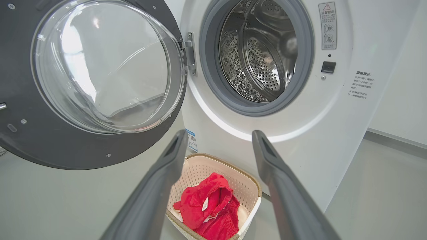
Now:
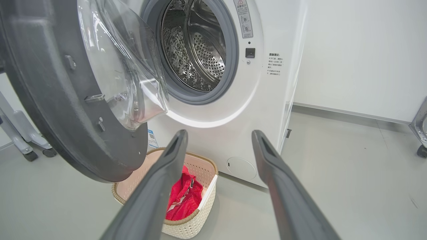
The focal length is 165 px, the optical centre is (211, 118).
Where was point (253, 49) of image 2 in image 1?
[333, 63]
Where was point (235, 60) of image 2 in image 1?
[306, 73]
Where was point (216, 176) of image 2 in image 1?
[259, 198]
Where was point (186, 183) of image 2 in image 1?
[225, 198]
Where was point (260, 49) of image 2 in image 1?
[343, 64]
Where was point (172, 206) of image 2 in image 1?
[207, 219]
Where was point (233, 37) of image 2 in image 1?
[309, 46]
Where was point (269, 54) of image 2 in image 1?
[356, 73]
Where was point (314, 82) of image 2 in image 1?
[383, 104]
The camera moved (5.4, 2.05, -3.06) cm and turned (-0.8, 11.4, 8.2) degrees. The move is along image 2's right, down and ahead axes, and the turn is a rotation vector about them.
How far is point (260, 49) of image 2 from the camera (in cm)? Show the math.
In image 1: (343, 64)
Lens distortion: too large to triangulate
Depth ≈ 35.5 cm
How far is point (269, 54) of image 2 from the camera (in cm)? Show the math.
In image 1: (356, 73)
Lens distortion: too large to triangulate
Depth ≈ 34.0 cm
